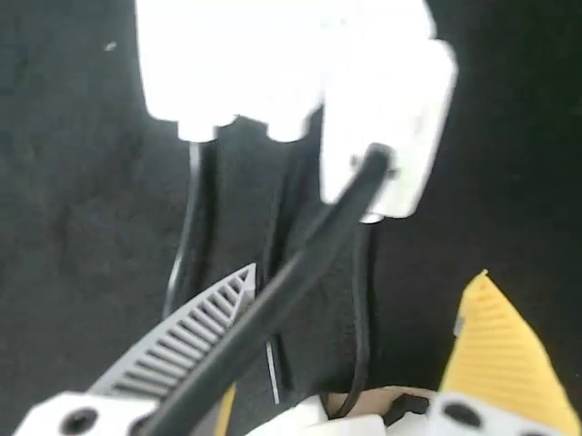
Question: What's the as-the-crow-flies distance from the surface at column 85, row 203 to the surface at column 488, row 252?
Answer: Taking depth into account, the surface at column 85, row 203 and the surface at column 488, row 252 are 163 millimetres apart.

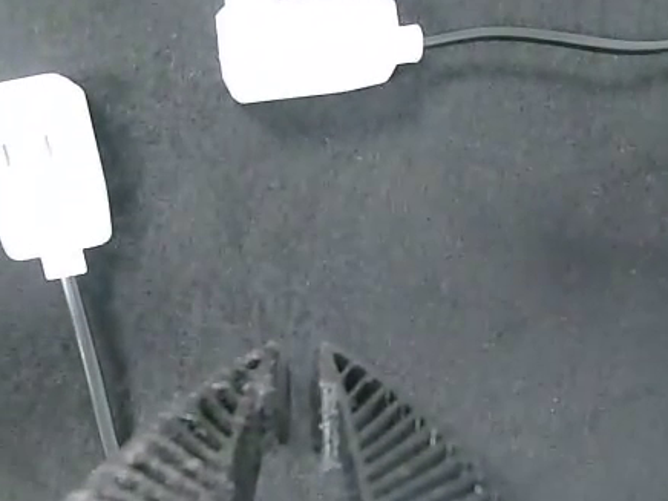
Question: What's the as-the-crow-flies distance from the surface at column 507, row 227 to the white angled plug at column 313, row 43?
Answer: Taking depth into account, the surface at column 507, row 227 and the white angled plug at column 313, row 43 are 82 millimetres apart.

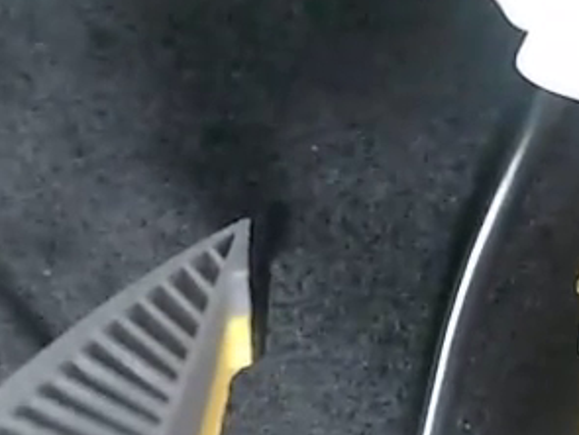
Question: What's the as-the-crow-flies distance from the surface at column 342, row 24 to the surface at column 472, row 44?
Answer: Taking depth into account, the surface at column 342, row 24 and the surface at column 472, row 44 are 17 millimetres apart.

